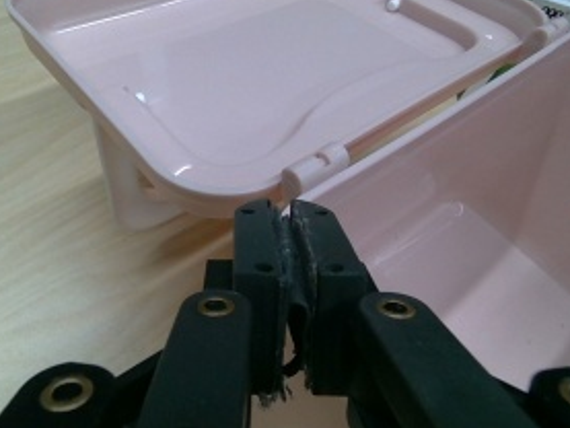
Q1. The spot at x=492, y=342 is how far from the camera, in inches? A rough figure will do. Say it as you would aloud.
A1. Ten inches

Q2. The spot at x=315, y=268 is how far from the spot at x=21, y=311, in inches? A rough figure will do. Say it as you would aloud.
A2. Seven inches

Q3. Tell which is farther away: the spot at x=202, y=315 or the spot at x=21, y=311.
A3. The spot at x=21, y=311

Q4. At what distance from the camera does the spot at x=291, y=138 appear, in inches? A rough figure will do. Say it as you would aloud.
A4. Seven inches

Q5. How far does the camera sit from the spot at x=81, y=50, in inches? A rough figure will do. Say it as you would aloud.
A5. Eight inches

